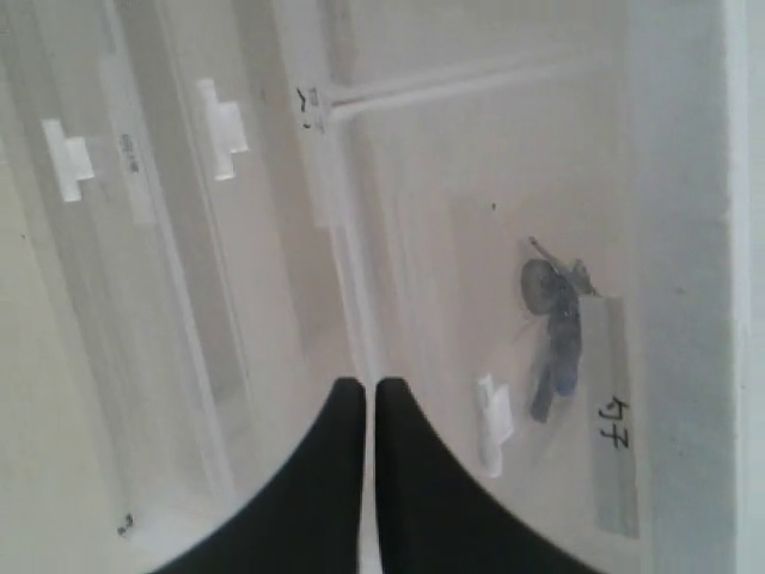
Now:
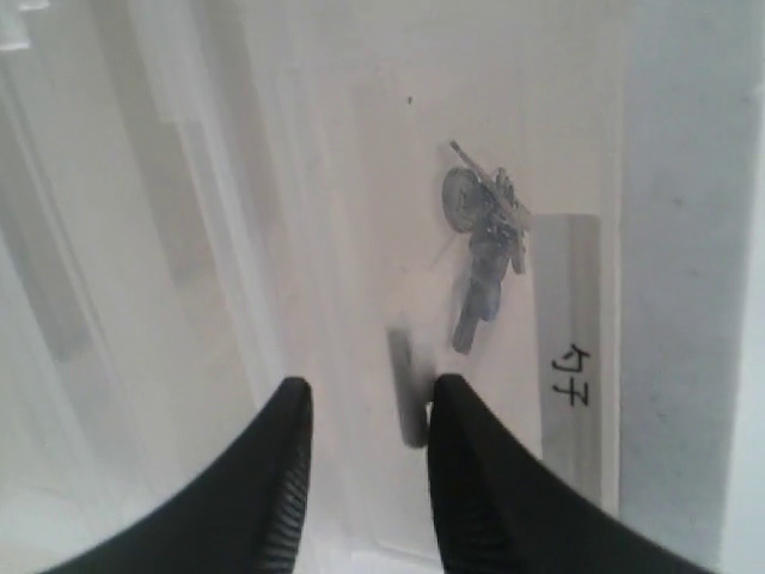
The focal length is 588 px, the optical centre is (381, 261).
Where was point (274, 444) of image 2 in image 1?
on the gripper
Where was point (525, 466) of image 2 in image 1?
on the gripper
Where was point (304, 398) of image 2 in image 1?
on the gripper
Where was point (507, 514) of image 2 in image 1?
on the gripper
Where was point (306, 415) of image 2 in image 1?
on the gripper
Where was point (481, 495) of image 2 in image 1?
on the gripper
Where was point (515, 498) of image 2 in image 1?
on the gripper
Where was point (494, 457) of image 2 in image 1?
on the gripper
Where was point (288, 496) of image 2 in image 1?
on the gripper
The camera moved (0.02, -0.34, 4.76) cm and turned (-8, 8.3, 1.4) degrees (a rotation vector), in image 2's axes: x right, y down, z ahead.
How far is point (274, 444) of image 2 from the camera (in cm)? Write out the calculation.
Match in image 1: it moves with the camera, so can't triangulate
Depth by eye ≈ 8.8 cm
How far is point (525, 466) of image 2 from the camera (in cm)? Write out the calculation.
Match in image 1: it moves with the camera, so can't triangulate
Depth by eye ≈ 8.4 cm
